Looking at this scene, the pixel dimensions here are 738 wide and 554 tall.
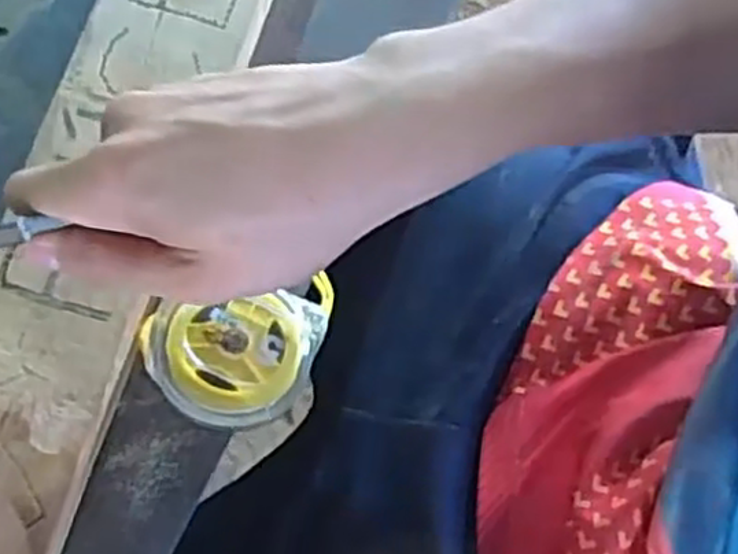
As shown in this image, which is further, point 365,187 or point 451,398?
point 451,398

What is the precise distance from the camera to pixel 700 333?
40.7 centimetres

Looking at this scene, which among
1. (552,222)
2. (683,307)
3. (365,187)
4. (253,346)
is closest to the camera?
(365,187)

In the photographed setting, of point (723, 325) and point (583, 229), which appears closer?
point (723, 325)

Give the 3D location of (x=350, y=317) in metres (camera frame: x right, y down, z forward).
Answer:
(-0.010, 0.020, 0.455)

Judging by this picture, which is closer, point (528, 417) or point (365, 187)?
point (365, 187)

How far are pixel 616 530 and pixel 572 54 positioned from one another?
0.183 metres

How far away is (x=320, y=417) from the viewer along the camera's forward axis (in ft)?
1.499

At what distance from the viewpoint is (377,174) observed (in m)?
0.292

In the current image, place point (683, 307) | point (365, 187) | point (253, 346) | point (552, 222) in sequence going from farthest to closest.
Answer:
1. point (552, 222)
2. point (683, 307)
3. point (253, 346)
4. point (365, 187)

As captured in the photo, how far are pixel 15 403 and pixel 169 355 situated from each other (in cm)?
6.3

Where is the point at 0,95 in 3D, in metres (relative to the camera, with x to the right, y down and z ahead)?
(-0.177, -0.087, 0.429)

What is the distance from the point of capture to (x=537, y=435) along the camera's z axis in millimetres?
418

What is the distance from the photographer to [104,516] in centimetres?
37.4

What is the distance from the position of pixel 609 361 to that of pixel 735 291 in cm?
6.0

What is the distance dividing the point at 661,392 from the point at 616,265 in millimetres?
67

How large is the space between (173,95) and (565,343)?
220 millimetres

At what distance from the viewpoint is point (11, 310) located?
1.186ft

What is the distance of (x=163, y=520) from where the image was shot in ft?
1.235

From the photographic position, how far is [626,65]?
0.988 feet

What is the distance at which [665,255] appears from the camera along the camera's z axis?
1.415 feet

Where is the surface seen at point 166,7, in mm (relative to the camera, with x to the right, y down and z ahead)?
(-93, -124, 420)

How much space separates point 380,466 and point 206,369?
0.365ft
